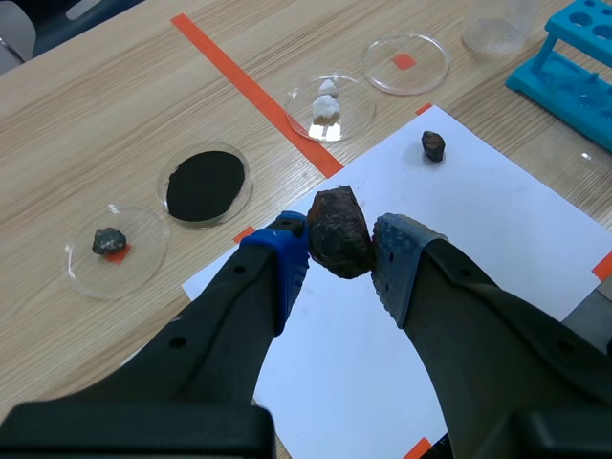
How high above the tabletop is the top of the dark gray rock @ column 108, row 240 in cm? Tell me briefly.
Its top is 2.1 centimetres up.
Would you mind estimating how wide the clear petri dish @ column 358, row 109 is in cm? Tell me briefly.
That'd be about 8.7 centimetres.
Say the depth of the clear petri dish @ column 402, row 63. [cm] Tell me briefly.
Looks like 40.6 centimetres.
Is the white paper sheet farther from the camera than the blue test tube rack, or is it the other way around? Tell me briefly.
Looks like the blue test tube rack.
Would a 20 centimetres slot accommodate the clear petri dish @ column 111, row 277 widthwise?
yep
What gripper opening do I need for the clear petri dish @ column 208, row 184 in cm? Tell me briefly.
About 8.9 centimetres across.
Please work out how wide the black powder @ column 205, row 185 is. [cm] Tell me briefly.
Looks like 7.2 centimetres.
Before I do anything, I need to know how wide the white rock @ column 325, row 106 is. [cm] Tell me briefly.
Best guess: 2.7 centimetres.
